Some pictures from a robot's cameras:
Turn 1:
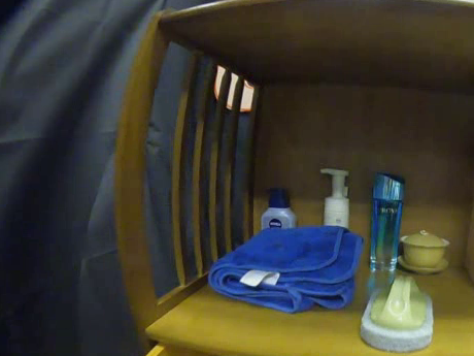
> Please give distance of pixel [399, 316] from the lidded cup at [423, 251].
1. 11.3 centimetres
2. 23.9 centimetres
2. 23.9 centimetres
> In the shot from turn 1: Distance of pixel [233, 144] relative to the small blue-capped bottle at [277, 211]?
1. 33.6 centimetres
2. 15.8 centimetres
2. 15.8 centimetres
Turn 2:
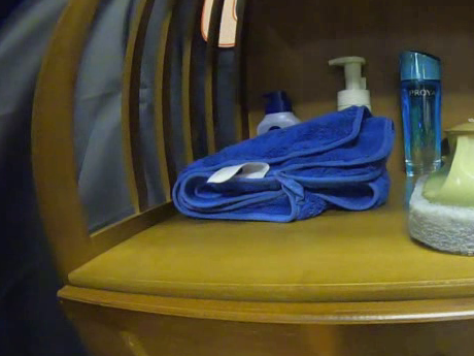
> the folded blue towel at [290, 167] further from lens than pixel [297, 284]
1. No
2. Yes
2. Yes
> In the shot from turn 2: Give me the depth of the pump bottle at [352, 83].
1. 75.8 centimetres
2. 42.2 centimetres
2. 42.2 centimetres
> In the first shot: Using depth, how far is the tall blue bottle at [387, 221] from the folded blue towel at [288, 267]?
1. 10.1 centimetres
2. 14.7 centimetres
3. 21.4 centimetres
3. 21.4 centimetres
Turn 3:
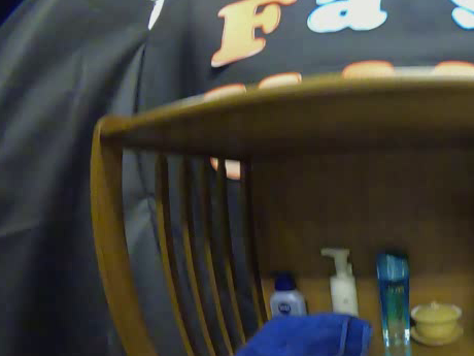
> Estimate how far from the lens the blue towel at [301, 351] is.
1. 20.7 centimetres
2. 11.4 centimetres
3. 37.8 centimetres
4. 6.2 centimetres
3. 37.8 centimetres
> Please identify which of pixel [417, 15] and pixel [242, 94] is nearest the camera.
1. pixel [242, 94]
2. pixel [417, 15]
1. pixel [242, 94]
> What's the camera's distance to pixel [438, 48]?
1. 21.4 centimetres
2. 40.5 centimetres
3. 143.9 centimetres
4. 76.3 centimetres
4. 76.3 centimetres
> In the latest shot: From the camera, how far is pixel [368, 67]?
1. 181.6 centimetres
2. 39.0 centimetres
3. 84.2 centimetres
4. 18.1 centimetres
3. 84.2 centimetres
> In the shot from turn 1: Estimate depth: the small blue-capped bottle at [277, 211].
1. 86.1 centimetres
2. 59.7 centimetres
2. 59.7 centimetres
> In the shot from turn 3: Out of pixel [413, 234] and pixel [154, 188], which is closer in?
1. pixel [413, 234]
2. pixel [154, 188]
1. pixel [413, 234]
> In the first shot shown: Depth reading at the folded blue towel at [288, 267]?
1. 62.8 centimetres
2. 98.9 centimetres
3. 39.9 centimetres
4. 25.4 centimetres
3. 39.9 centimetres
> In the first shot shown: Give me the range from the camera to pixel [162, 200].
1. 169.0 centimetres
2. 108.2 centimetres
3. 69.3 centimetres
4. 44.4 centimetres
2. 108.2 centimetres
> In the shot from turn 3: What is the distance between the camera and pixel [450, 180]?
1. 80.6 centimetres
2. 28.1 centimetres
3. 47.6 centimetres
3. 47.6 centimetres
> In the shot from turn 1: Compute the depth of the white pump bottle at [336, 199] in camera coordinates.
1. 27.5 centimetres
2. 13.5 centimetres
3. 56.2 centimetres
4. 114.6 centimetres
3. 56.2 centimetres
